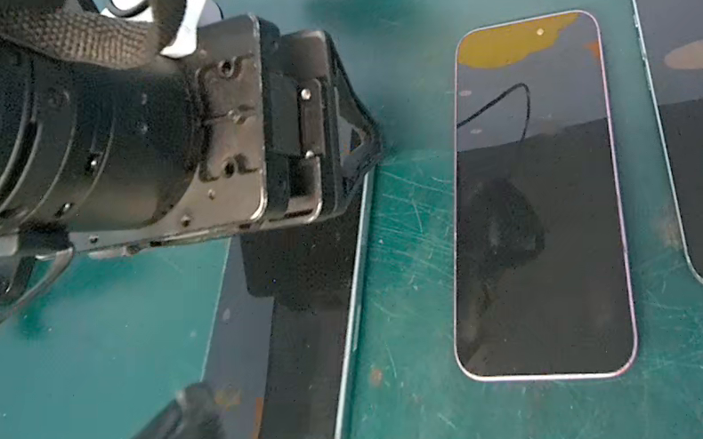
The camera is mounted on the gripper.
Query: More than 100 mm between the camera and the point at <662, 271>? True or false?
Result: True.
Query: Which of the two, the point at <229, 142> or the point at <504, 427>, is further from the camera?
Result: The point at <504, 427>.
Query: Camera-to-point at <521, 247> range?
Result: 248 mm.
